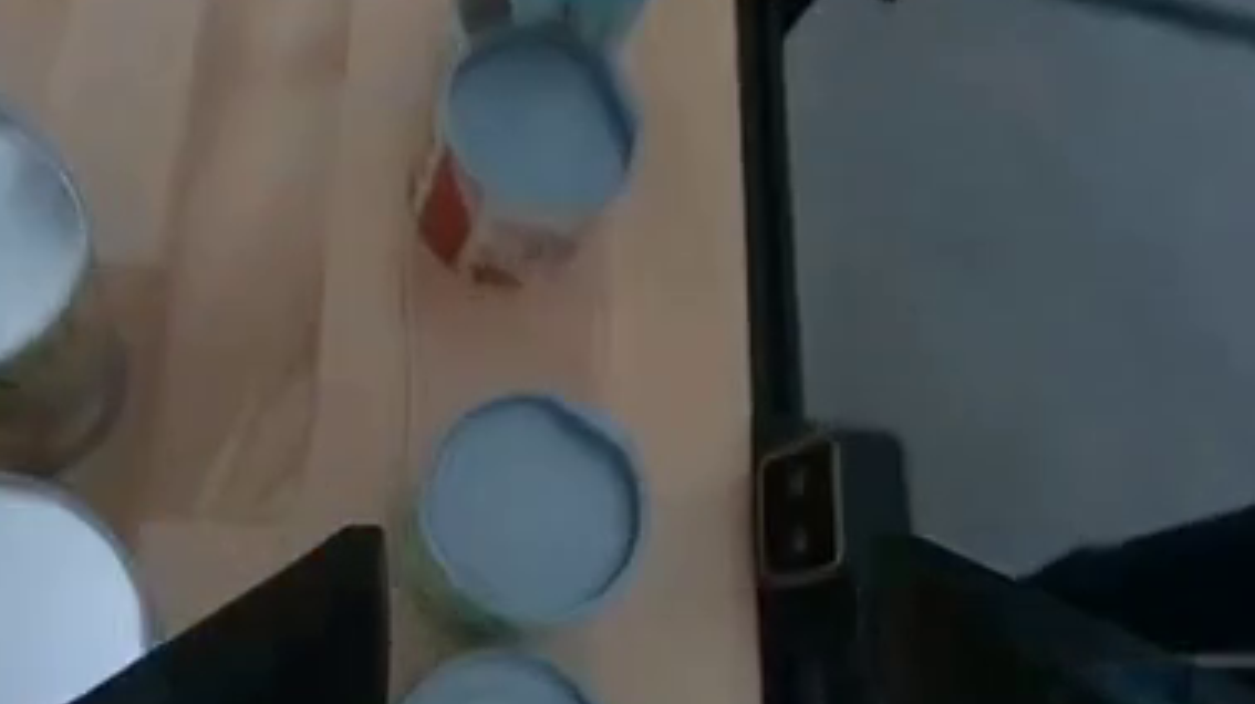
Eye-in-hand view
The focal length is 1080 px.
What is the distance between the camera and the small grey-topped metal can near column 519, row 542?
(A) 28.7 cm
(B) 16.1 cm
(A) 28.7 cm
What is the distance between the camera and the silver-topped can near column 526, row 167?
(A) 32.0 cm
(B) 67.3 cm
(A) 32.0 cm
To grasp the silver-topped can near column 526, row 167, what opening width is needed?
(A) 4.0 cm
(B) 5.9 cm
(B) 5.9 cm
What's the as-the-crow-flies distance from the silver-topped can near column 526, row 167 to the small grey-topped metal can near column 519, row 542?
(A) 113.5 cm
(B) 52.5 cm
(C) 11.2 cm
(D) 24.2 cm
(C) 11.2 cm
